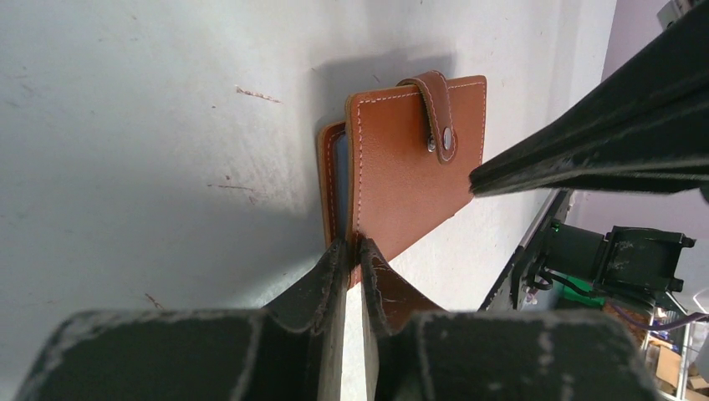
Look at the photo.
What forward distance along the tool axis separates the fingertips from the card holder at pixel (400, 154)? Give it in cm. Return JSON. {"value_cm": 2.7}
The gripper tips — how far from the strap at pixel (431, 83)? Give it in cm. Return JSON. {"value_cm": 7.4}
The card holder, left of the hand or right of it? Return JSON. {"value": "right"}
